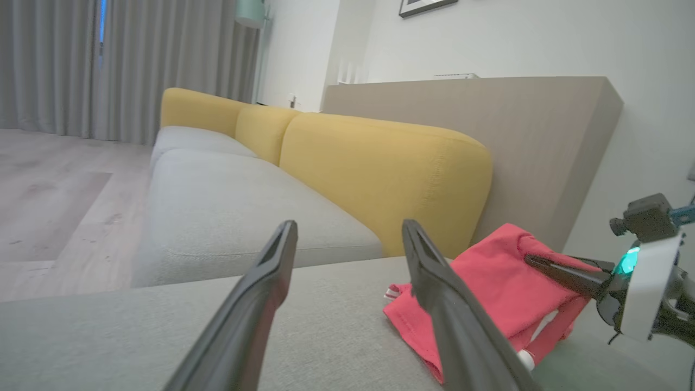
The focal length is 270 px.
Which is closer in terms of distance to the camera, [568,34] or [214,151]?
[568,34]

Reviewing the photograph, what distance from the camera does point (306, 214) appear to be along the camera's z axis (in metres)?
0.711

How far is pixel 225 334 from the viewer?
61mm

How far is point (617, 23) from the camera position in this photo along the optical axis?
79.6cm

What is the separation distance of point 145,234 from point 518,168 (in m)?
0.982

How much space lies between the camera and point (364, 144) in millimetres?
929

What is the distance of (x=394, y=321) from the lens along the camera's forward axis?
0.996 ft

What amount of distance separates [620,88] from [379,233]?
897 millimetres

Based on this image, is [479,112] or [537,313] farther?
[479,112]

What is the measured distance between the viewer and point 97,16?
2.334m

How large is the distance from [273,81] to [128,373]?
2.883 m

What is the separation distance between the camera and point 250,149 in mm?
1991

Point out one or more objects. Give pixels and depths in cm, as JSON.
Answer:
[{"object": "garment", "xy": [488, 283], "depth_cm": 30.6}]

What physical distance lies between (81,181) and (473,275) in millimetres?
2079

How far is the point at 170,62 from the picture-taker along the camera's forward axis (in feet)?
9.060

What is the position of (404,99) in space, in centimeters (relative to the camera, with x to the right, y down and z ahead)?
(25.8, -48.2, 118.7)

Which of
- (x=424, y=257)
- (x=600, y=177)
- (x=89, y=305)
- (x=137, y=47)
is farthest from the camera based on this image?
(x=137, y=47)

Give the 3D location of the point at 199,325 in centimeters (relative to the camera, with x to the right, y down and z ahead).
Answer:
(-14.7, 11.8, 26.1)
